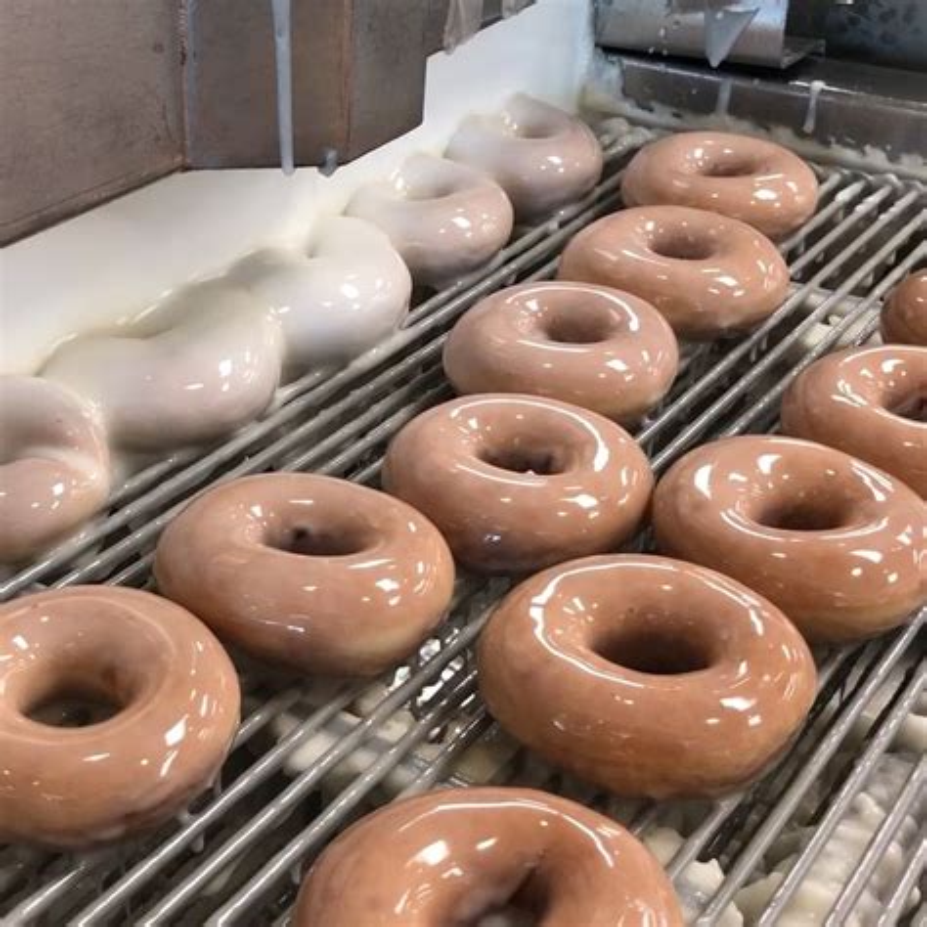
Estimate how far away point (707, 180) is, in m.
0.52
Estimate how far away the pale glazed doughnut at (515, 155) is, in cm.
52.1
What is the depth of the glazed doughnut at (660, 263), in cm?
45.9
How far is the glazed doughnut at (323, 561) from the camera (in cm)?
31.2
